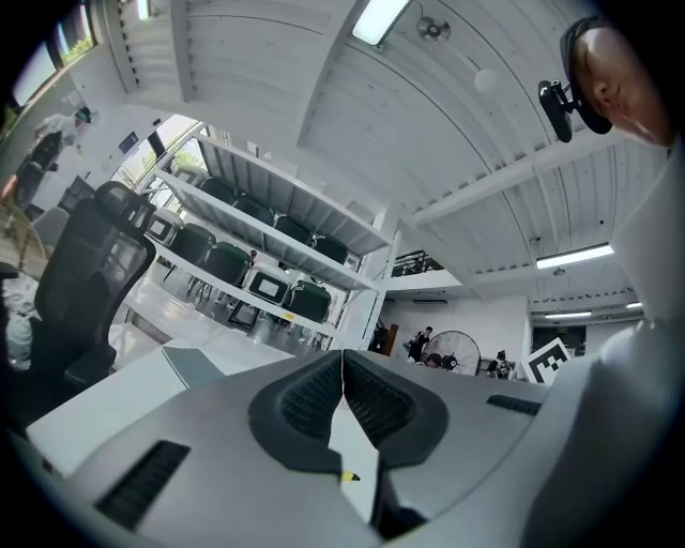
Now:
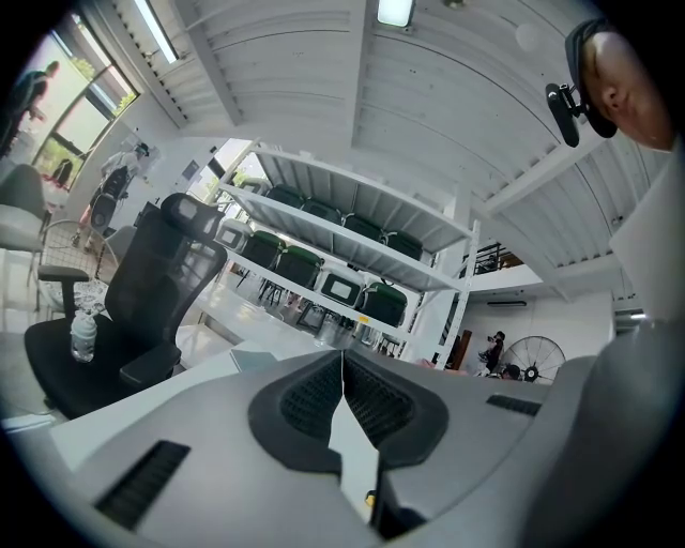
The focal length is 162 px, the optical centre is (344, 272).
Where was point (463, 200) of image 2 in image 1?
[393, 211]
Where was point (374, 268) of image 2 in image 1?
[304, 267]
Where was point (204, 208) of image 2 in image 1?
[137, 198]
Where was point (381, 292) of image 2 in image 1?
[307, 291]
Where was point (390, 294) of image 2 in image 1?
[315, 293]
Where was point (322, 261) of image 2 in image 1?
[251, 259]
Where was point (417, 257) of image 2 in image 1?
[342, 260]
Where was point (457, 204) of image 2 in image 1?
[387, 214]
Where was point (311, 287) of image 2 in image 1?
[240, 285]
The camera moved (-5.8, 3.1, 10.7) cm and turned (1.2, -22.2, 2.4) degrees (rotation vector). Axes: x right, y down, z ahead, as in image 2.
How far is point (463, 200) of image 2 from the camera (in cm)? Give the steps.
Match in image 1: (393, 211)
Lens distortion: too large to triangulate
Estimated depth ~ 171.3 cm
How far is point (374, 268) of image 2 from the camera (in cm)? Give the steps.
Match in image 1: (304, 267)
Lens distortion: small
Without the rotation = (304, 267) rotated by (-1.2, 22.2, -2.4) degrees = (368, 271)
Parallax in x = 368 - 374 = -6 px, too small to triangulate
Estimated depth ~ 152.7 cm
